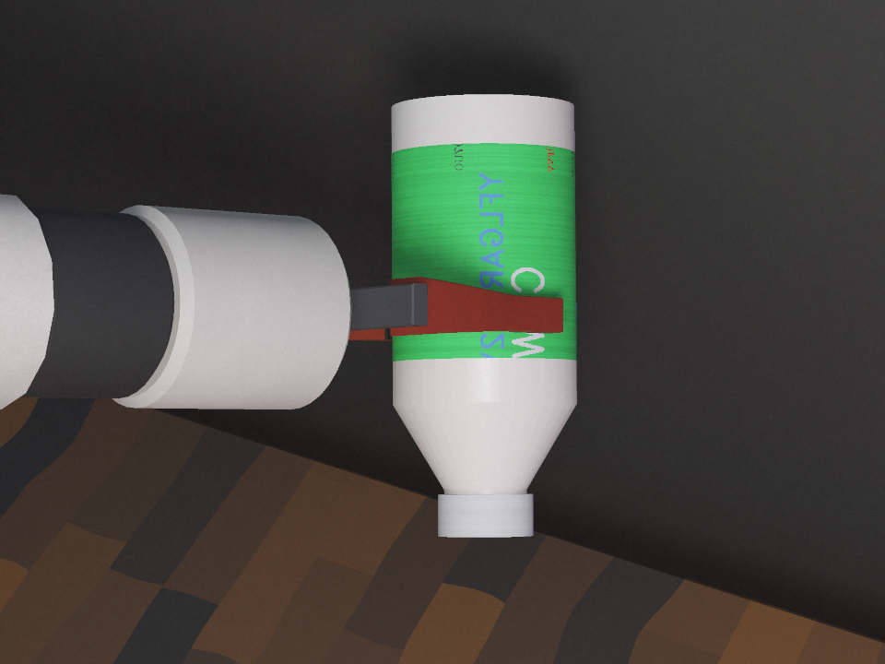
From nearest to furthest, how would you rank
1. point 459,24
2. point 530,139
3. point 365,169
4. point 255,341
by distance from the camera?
point 255,341, point 530,139, point 459,24, point 365,169

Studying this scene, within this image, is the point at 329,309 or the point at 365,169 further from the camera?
the point at 365,169

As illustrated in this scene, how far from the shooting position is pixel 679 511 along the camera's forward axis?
3.400ft

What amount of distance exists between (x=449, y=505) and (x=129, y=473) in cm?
30.2

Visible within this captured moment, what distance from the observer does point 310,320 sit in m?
0.730

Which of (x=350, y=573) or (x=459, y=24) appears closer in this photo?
(x=459, y=24)

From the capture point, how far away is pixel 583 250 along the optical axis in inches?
36.50

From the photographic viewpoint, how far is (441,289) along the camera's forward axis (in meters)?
0.735

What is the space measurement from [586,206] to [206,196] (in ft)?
0.655

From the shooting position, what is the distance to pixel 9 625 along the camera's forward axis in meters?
1.032

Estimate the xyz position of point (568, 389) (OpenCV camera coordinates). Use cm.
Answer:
(3.9, 1.8, 79.6)

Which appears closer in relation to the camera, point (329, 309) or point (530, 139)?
point (329, 309)

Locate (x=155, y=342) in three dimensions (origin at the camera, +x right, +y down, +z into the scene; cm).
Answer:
(-7.8, 0.3, 70.1)

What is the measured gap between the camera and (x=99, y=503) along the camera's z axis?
1062 millimetres

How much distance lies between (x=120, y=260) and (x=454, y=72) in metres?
0.222

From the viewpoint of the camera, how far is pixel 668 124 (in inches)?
33.21

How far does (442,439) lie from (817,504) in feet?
0.780

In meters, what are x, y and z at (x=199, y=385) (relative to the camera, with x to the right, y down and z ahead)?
(-0.068, 0.015, 0.717)

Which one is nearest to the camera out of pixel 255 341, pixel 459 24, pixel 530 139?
pixel 255 341

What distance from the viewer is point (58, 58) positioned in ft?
3.333

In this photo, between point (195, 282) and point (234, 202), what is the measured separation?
12.95 inches

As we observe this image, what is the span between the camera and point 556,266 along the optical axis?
792 mm

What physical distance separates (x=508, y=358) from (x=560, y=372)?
0.79 inches
